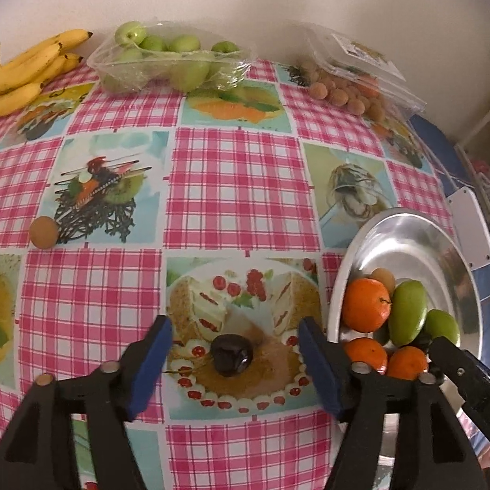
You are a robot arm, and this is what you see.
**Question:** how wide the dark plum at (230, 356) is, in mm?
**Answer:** 27 millimeters

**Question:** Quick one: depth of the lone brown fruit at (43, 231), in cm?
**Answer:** 13.8 centimeters

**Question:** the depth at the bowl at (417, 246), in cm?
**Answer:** 19.8 centimeters

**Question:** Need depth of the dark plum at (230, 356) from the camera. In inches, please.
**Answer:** 5.3 inches

